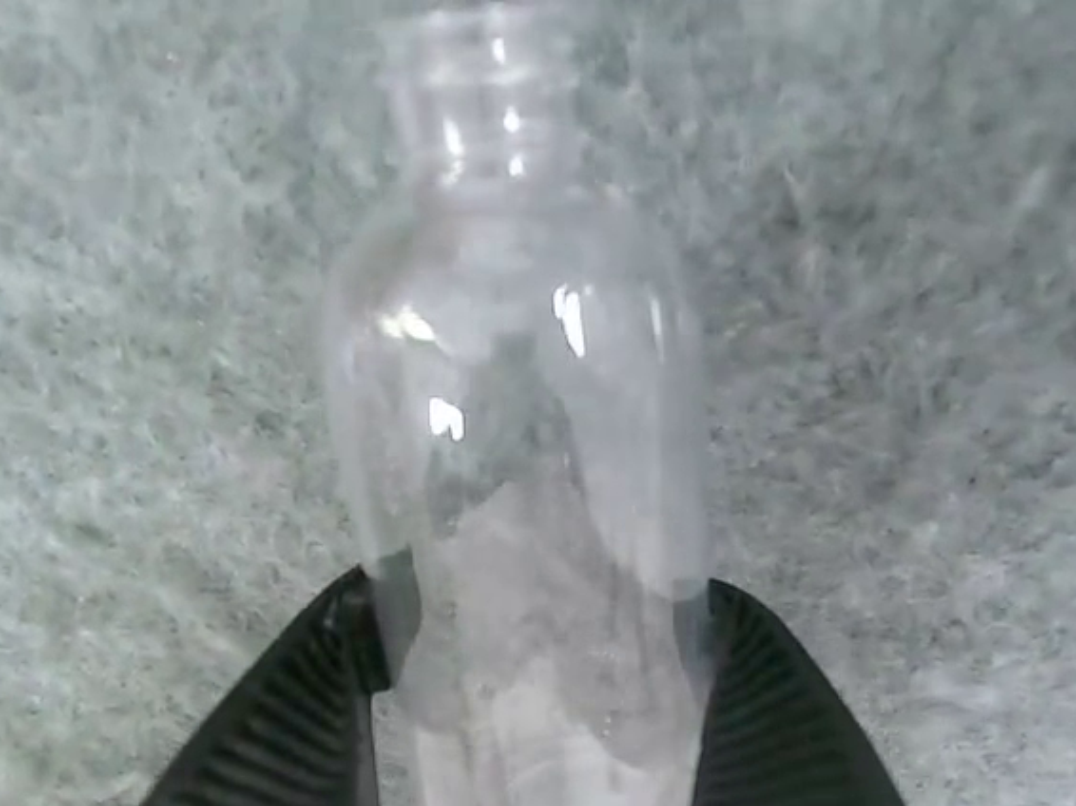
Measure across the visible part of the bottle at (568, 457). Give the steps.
Actual span ≈ 5.9 cm
Edges: (341, 467), (702, 452)
Span in the image = √((702 - 341)² + (467 - 452)²) = 361 px
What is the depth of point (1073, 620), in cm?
14.8
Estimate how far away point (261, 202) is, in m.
0.126
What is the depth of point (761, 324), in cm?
12.8
